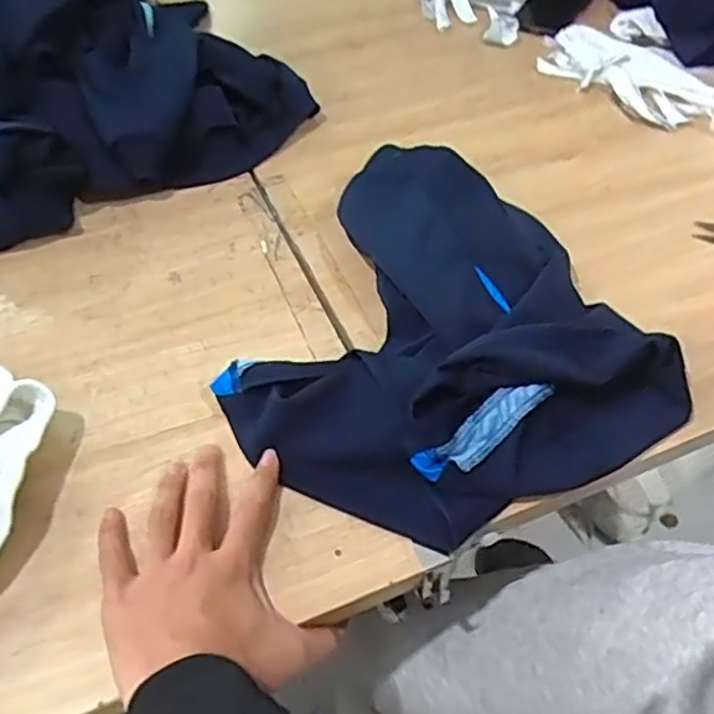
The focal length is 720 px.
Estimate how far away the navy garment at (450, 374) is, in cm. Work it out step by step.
Endpoints: (347, 183), (663, 440)
Physical size: about 34.2 cm
Size in pixels = sqrt((663 - 347)^2 + (440 - 183)^2) = 407 px
Depth = focal length * physical size / size in pixels = 720 * 34.2 / 407 = 60.5 cm
